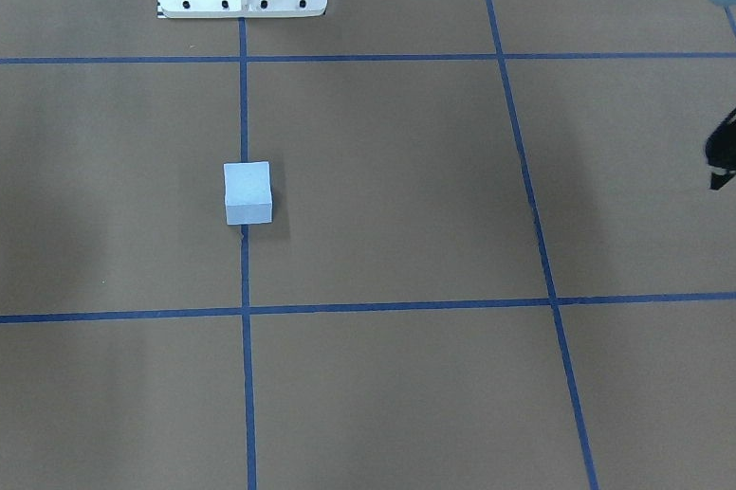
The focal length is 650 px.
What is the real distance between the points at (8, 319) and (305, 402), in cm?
38.3
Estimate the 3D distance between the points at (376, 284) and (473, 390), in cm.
17.8
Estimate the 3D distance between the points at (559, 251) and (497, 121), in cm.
21.6
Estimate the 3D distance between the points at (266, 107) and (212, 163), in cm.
12.1
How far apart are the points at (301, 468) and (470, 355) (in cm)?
25.3
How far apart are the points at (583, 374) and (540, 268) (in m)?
0.147
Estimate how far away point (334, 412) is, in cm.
78.7
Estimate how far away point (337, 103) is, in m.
0.970
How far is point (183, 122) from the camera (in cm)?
94.3
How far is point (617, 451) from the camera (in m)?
0.781
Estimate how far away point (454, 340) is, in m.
0.833
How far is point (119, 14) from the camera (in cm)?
101.8
